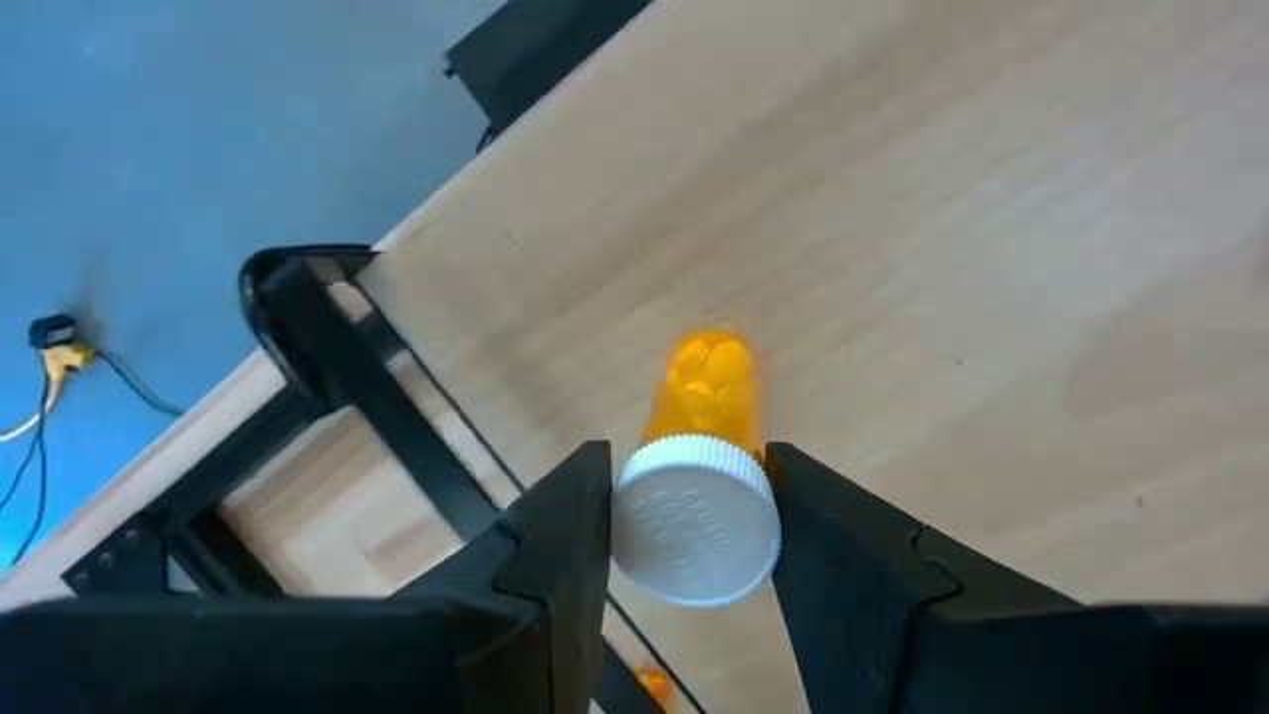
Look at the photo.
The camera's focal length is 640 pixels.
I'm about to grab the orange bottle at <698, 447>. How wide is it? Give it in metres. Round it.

0.02 m

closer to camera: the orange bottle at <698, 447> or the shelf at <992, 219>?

the orange bottle

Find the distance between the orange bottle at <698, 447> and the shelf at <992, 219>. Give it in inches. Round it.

4 in

